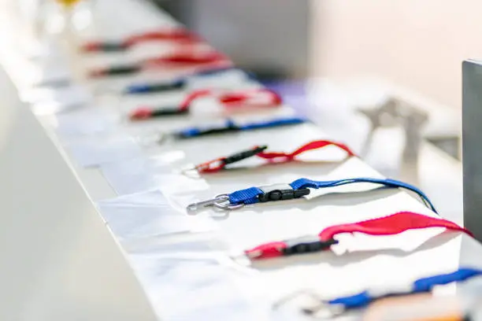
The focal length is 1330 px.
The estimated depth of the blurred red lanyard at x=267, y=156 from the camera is 145 centimeters.
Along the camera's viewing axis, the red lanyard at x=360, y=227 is 124 centimeters out.
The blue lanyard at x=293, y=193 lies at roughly 134 centimeters from the camera.
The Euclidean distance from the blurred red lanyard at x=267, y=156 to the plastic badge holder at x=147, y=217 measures 20 centimeters.
